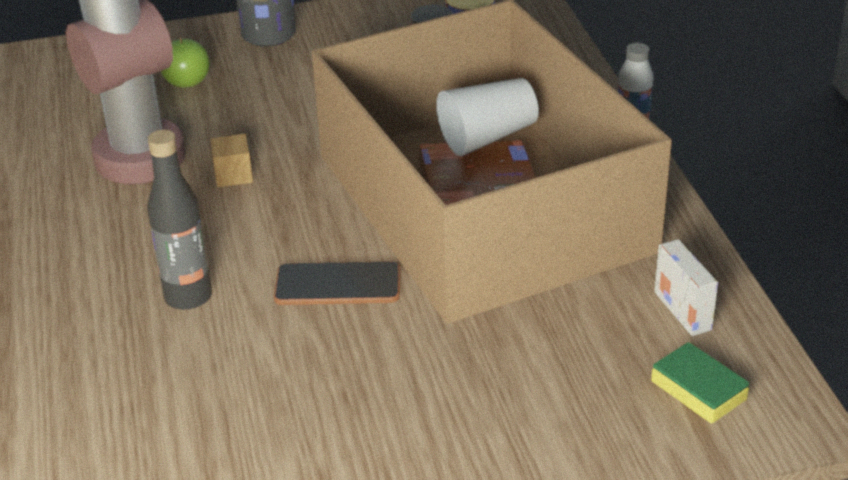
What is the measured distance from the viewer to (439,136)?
1983 millimetres

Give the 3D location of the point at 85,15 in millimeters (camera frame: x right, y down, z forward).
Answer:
(-437, -290, 1804)

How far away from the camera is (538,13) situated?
7.436ft

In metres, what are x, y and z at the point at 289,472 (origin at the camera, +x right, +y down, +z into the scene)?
(-0.143, 0.247, 1.483)

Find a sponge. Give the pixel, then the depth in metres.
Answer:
[700, 382], 1.536 metres

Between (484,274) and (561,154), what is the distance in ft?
1.145

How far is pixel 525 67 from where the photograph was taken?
1.961 m

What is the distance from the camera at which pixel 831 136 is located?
11.902 ft

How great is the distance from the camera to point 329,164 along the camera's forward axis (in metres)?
1.929

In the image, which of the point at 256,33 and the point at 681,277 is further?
the point at 256,33

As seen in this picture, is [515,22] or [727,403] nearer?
[727,403]

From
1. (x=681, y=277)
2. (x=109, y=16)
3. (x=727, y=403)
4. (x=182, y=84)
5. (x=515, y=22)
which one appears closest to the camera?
(x=727, y=403)

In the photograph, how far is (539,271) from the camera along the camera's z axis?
5.531 ft

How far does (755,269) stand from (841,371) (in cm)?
36.4

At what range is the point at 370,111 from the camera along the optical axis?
194.4 cm

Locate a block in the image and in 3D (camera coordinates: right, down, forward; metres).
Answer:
(231,160), at (-0.259, -0.107, 1.884)

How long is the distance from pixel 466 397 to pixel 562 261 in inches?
9.10

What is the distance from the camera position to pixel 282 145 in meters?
1.982

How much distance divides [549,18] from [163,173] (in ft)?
2.859
